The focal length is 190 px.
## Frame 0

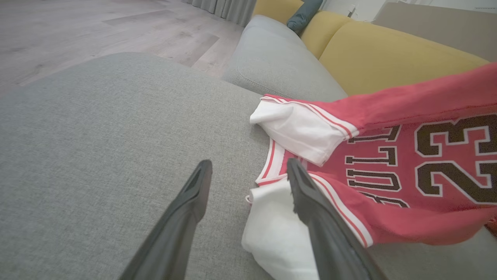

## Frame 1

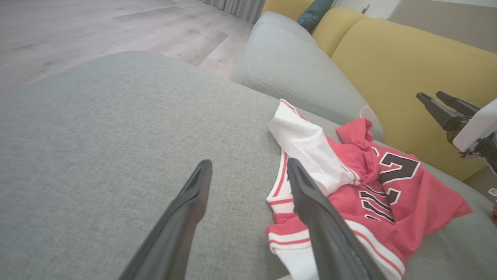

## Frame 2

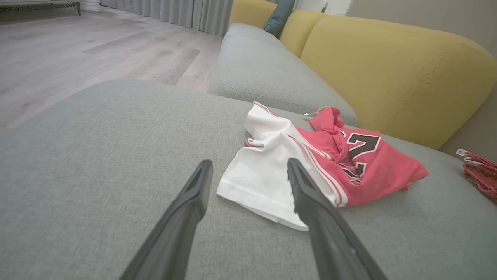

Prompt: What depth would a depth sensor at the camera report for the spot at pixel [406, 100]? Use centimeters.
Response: 59.9 centimeters.

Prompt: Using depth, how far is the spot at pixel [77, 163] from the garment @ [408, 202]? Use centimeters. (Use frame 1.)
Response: 35.0 centimeters.

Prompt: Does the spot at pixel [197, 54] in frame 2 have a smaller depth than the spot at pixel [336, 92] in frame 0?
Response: Nope.

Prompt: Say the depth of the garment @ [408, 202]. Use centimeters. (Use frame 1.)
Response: 22.2 centimeters.

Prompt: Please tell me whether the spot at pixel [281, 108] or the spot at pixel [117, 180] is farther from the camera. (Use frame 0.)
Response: The spot at pixel [281, 108].

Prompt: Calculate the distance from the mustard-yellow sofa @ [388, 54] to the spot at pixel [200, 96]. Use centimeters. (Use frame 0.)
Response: 89.0 centimeters.

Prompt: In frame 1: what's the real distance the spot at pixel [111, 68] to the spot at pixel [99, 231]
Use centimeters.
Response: 25.6 centimeters.

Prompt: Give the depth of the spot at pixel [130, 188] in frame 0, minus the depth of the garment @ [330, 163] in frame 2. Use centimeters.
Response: -7.1 centimeters.

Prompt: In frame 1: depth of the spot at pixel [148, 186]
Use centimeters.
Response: 16.6 centimeters.

